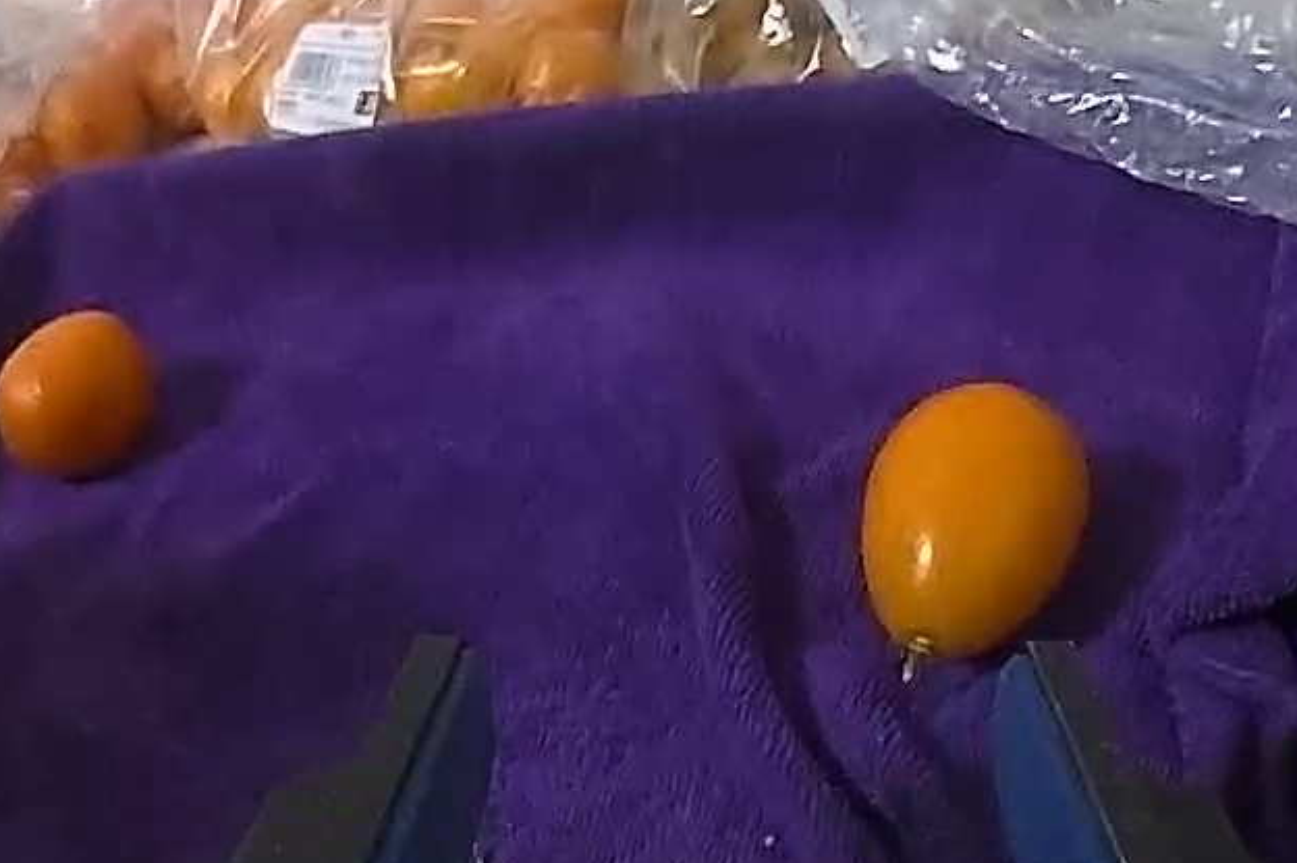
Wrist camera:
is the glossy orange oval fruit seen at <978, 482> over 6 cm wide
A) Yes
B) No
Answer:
B
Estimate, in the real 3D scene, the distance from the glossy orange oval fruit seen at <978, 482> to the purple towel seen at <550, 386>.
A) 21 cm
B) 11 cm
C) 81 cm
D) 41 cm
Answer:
B
